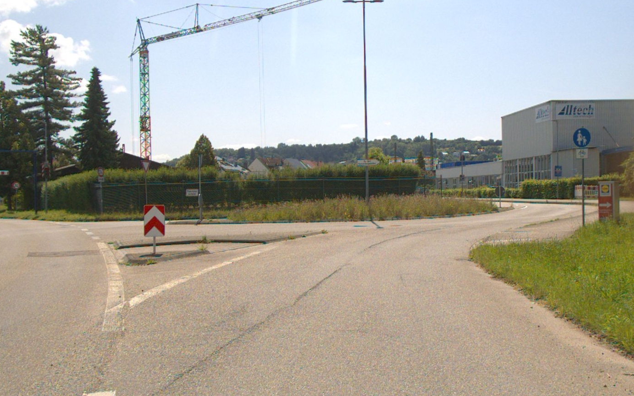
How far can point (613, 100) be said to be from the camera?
7243 centimetres

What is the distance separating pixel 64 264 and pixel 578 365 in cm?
1437

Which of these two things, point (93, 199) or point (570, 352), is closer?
point (570, 352)

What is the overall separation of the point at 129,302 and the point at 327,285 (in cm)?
368

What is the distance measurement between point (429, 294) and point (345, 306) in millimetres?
1860

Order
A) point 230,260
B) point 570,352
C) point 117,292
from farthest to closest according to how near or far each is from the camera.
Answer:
point 230,260, point 117,292, point 570,352

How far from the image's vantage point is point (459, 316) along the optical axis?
9.49 meters

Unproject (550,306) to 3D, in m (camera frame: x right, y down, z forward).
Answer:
(3.25, 1.44, 10.14)

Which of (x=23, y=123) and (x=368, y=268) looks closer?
(x=368, y=268)

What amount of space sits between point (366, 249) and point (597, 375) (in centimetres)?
1445

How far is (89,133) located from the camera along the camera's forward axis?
80152 mm

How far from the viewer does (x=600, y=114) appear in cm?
7246

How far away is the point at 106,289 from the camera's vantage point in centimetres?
1247

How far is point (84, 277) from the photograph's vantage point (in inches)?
584

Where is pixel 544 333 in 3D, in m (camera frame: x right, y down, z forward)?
(2.56, 1.46, 8.22)

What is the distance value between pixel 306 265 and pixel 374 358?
9790 millimetres

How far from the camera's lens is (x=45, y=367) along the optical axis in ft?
22.2

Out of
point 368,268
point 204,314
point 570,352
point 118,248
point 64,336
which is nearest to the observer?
point 570,352

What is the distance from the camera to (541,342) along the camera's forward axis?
25.3 feet

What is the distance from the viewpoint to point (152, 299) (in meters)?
11.2

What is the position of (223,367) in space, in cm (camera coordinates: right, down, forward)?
(-86, 148, 684)

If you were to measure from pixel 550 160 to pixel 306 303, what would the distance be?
6575cm
